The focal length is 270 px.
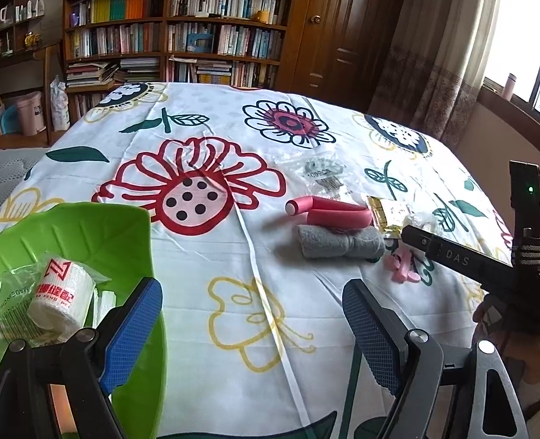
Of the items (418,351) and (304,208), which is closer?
(418,351)

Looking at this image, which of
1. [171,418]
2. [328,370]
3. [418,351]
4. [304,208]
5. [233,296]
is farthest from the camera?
[304,208]

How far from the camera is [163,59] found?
141.3cm

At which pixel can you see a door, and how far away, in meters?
[354,14], 1.470 meters

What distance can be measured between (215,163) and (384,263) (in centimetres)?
21.1

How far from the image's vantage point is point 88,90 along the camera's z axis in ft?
4.639

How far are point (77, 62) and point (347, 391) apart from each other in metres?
2.202

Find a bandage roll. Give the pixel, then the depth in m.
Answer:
(62, 295), 0.114 m

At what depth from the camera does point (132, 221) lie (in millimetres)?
171

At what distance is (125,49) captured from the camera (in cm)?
134.1

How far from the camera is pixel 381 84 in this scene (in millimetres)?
1667

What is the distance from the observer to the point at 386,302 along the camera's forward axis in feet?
0.696

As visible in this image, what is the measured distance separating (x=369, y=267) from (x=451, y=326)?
0.113m

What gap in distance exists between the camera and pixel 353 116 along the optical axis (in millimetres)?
483

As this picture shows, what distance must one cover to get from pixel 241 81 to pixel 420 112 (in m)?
1.223

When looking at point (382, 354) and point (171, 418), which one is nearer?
point (382, 354)

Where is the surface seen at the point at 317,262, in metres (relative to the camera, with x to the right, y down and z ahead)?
(0.042, 0.038, 0.230)

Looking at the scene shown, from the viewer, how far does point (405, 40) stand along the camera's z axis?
4.436 feet

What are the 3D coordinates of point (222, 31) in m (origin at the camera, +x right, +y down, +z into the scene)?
(-0.285, -1.192, 1.366)

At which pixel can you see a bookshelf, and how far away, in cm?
(181,32), 134.9 cm

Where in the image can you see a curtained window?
(531, 23)
